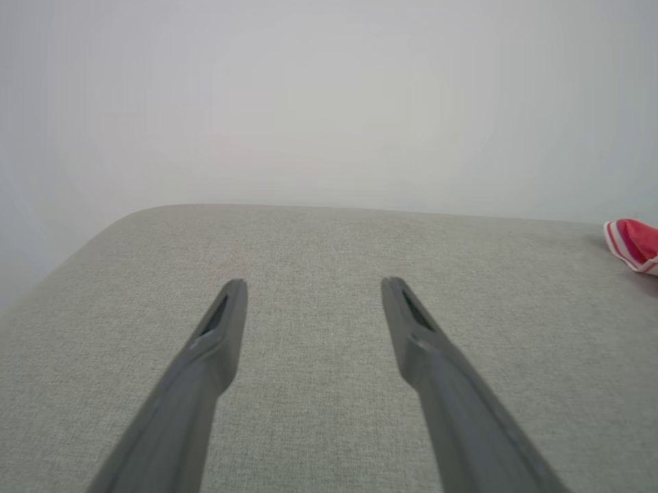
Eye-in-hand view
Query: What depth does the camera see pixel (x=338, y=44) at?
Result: About 20.9 in from the camera.
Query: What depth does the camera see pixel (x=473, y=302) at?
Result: About 11.9 in from the camera.
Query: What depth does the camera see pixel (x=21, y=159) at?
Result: About 24.7 in from the camera.
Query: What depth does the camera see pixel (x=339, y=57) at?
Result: About 21.3 in from the camera.
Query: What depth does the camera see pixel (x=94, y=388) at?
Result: About 8.8 in from the camera.
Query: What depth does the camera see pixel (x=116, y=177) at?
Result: About 25.3 in from the camera.
